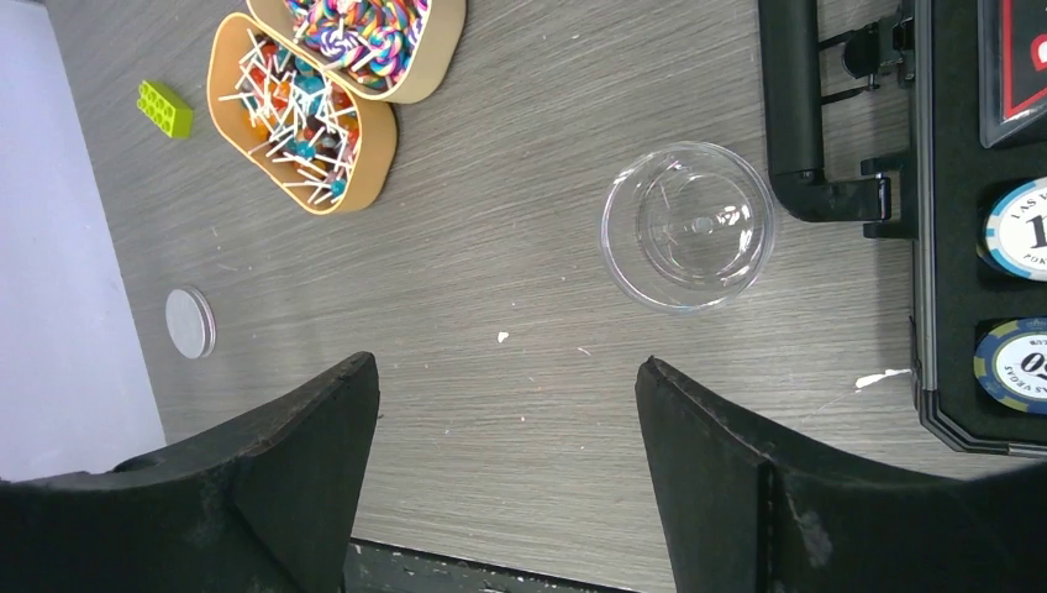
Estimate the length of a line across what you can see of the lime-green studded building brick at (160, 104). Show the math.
True size ≈ 7.1 cm
Edges: (140, 85), (189, 131)
Size in pixels = √((189 − 140)² + (131 − 85)²) = 67 px
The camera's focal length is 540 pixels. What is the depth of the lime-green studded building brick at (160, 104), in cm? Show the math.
Distance = focal length × true size ÷ size in pixels = 540 × 7.1 ÷ 67 = 57.2 cm
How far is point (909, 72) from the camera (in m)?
0.206
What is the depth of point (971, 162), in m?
0.200
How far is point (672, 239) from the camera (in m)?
0.316
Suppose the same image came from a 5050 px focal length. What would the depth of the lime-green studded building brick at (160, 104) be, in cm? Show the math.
Distance = focal length × true size ÷ size in pixels = 5050 × 7.1 ÷ 67 = 535.1 cm
